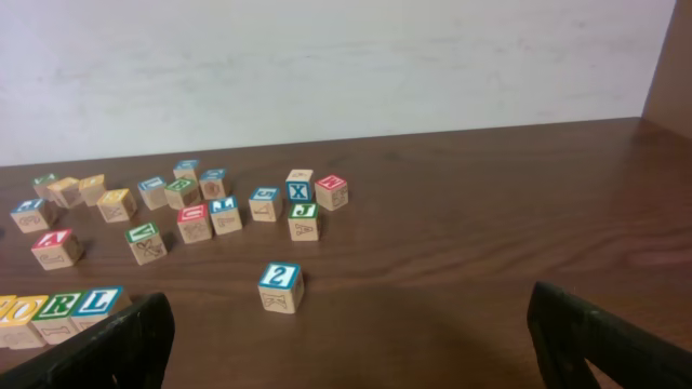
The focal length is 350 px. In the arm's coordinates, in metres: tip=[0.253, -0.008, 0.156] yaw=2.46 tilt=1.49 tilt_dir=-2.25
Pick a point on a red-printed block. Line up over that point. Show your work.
Red-printed block: pixel (190, 214)
Where the gripper would land: below the image
Error right in the image ≈ -0.180 m
Error up in the image ≈ 0.261 m
Image right, in the arm's axes = (cos(yaw), sin(yaw)) = (cos(2.46), sin(2.46)) = (-0.777, 0.630)
Image up, in the arm's axes = (-sin(yaw), cos(yaw)) = (-0.630, -0.777)
Move = error right × image right + error up × image up = -0.180 × (-0.777, 0.630) + 0.261 × (-0.630, -0.777) = (-0.025, -0.316) m
Goal = tip + move = (0.253, -0.008) + (-0.025, -0.316) = (0.228, -0.324) m
Distance to move = √((-0.025)² + (-0.316)²) = 0.317 m
Lined up already (within 0.02 m)? 0.317 ≥ 0.02, so no
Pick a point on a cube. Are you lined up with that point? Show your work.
Cube: pixel (147, 246)
Where the gripper would land: below the image
Error right in the image ≈ -0.214 m
Error up in the image ≈ 0.221 m
Image right, in the arm's axes = (cos(yaw), sin(yaw)) = (cos(2.46), sin(2.46)) = (-0.777, 0.630)
Image up, in the arm's axes = (-sin(yaw), cos(yaw)) = (-0.630, -0.777)
Move = error right × image right + error up × image up = -0.214 × (-0.777, 0.630) + 0.221 × (-0.630, -0.777) = (0.027, -0.307) m
Goal = tip + move = (0.253, -0.008) + (0.027, -0.307) = (0.280, -0.315) m
Distance to move = √(0.027² + (-0.307)²) = 0.308 m
Lined up (within 0.02 m)? 0.308 ≥ 0.02, so no
